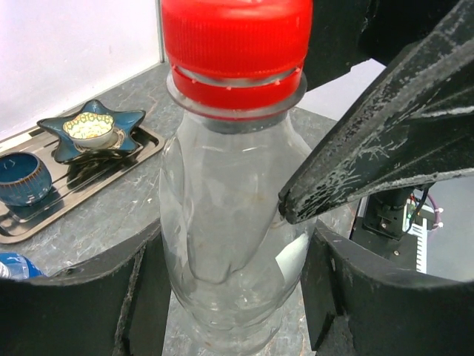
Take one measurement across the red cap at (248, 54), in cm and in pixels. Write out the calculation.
Physical size ≈ 2.8 cm
Edges: (168, 54), (305, 54)
Apparent size = 305 − 168 = 137 px
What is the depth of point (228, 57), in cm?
5.5
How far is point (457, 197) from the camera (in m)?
0.628
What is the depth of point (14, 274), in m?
0.236
